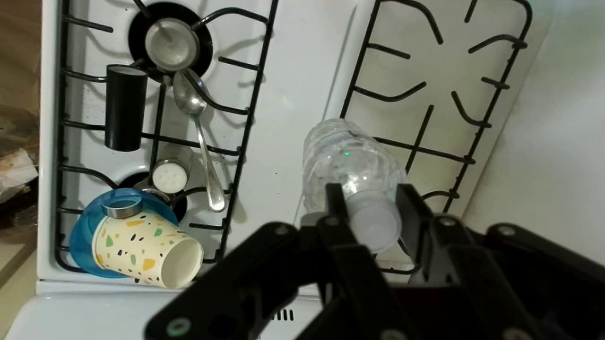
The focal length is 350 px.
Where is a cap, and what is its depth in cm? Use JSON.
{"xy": [375, 224], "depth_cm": 16.1}
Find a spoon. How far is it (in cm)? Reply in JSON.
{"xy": [207, 162], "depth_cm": 46.2}
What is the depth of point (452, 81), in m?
0.488
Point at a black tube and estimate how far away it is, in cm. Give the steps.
Pixel: (125, 108)
Edge pixels: (123, 151), (127, 65)
Size in the image = sqrt((127 - 123)^2 + (151 - 65)^2) = 86 px
True size: about 9.9 cm
Depth = focal length * true size / size in the image = 350 * 9.9 / 86 = 40.3 cm
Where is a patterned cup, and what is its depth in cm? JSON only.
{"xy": [137, 248], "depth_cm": 38.9}
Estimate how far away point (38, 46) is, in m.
0.611
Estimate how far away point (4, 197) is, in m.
0.616
